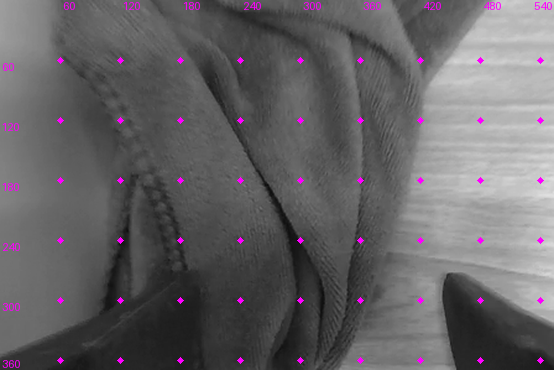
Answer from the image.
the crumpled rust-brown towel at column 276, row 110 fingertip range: 0.05 m
